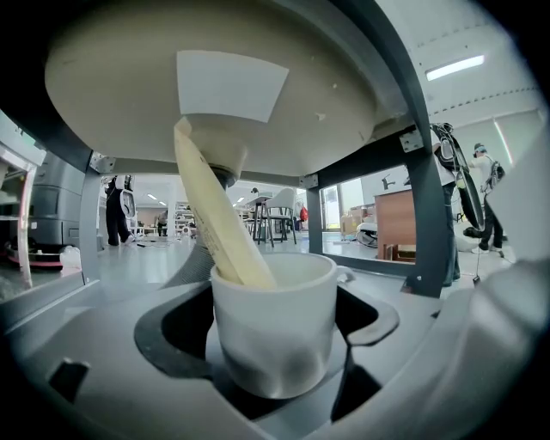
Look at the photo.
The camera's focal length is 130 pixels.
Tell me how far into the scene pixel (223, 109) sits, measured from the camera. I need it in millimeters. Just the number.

86

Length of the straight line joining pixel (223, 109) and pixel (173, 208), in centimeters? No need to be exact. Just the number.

593

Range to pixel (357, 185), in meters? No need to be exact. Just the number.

3.72

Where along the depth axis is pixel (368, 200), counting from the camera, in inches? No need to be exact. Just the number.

123

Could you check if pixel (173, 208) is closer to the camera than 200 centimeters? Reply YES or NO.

NO

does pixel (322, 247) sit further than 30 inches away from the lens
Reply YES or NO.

NO

